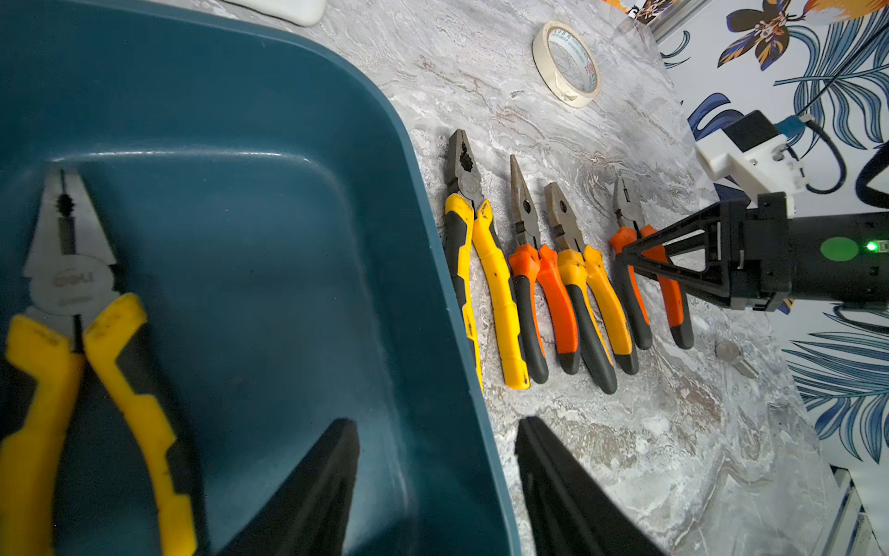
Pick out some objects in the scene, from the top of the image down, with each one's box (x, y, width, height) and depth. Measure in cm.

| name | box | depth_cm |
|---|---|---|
| blue plastic bin | [0, 0, 519, 555] | 16.1 |
| masking tape roll | [532, 20, 67, 87] | 36.1 |
| yellow black pliers | [444, 129, 86, 261] | 21.1 |
| yellow black pliers | [545, 183, 94, 211] | 24.8 |

